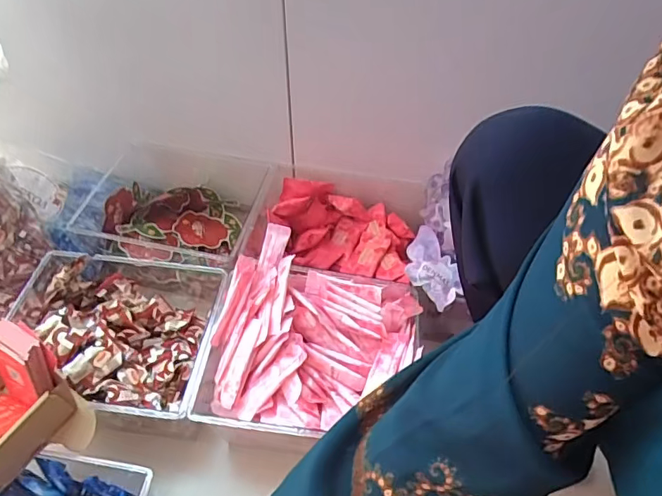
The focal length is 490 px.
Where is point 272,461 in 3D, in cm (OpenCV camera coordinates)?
(-8.0, 29.5, 67.0)

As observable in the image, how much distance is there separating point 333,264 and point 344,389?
0.235 meters

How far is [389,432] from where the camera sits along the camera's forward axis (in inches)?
11.25

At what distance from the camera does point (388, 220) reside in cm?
76.6

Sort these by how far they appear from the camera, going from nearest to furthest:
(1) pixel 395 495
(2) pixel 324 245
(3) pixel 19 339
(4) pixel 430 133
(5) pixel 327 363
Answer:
(1) pixel 395 495, (3) pixel 19 339, (5) pixel 327 363, (4) pixel 430 133, (2) pixel 324 245

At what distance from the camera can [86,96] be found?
2.518ft

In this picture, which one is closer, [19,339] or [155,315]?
[19,339]

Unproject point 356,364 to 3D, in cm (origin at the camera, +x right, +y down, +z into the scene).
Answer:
(3.0, 13.8, 57.6)

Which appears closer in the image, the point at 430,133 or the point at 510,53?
the point at 510,53

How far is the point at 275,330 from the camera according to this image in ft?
1.865

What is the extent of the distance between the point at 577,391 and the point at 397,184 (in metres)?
0.586

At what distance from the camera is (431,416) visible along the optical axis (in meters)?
0.269

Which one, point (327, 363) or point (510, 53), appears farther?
point (327, 363)

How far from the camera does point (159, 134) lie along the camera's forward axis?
0.796 metres

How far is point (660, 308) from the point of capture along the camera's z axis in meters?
0.178

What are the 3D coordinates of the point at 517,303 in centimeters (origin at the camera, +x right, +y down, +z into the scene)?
(9.2, 2.7, 24.0)

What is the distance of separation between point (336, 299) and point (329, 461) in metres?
0.303

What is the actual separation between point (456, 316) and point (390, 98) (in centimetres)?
33.7

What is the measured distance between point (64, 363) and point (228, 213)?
37.1 centimetres

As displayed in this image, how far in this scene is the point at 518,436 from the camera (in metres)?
0.240

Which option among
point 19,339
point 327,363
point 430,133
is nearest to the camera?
point 19,339

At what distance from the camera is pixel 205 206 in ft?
2.797

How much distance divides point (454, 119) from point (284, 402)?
399 millimetres
